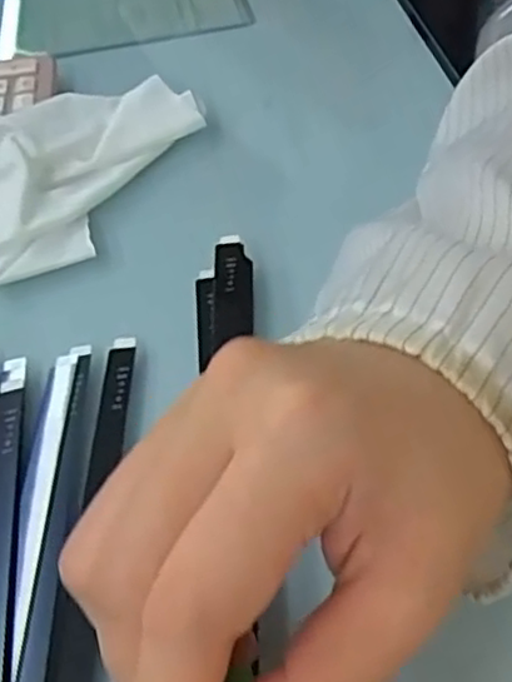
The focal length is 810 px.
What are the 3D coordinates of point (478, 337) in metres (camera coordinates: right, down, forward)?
(0.054, -0.001, 0.194)

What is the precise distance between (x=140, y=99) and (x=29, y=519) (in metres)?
0.225

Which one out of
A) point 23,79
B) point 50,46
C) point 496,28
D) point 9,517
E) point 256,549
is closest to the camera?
point 256,549

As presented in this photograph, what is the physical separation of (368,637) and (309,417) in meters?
0.050

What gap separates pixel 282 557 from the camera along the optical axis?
160 mm

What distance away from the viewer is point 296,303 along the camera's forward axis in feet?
3.607

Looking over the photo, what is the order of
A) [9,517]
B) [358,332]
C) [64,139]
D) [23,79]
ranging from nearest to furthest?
[358,332], [9,517], [64,139], [23,79]

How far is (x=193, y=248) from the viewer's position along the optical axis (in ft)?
3.144

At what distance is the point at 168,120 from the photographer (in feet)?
1.311

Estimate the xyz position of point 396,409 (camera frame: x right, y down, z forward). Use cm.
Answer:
(3.0, 1.4, 17.3)

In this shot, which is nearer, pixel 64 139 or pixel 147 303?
pixel 64 139

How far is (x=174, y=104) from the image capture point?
0.402 meters

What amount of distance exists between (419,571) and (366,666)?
0.072 feet

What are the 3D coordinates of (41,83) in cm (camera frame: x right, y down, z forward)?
(-12.0, -14.5, 44.7)

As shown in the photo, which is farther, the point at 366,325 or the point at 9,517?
the point at 9,517

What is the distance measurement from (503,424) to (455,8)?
1072mm

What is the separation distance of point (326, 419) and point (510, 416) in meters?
0.052

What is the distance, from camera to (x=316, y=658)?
0.176 m

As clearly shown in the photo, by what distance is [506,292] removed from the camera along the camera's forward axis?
0.202 metres

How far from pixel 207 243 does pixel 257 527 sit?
0.831 m

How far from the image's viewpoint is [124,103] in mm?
408

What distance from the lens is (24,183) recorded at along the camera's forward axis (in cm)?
37.6

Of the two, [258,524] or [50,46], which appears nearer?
[258,524]
